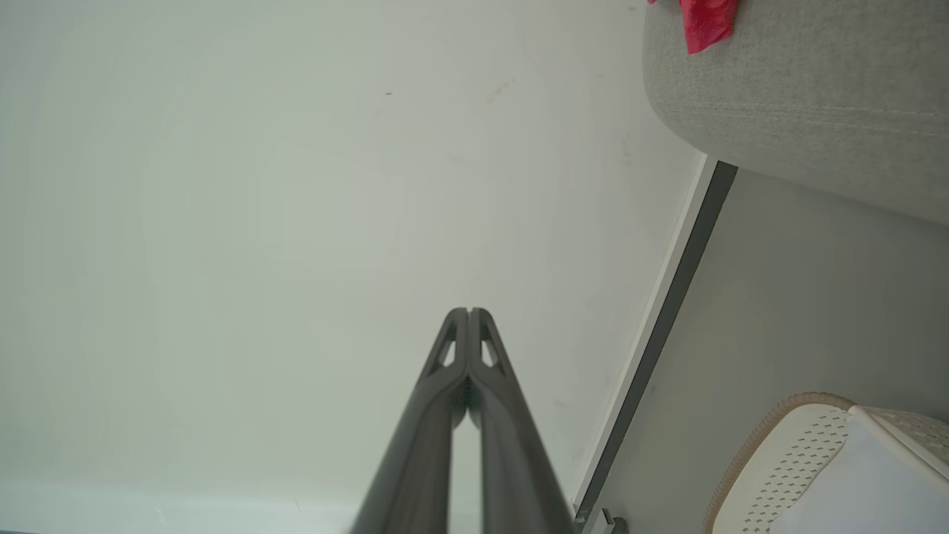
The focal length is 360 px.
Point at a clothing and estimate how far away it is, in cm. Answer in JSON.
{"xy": [704, 22], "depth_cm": 20.2}
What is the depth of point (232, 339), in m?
0.725
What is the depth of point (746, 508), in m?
0.440
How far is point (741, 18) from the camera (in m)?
0.198
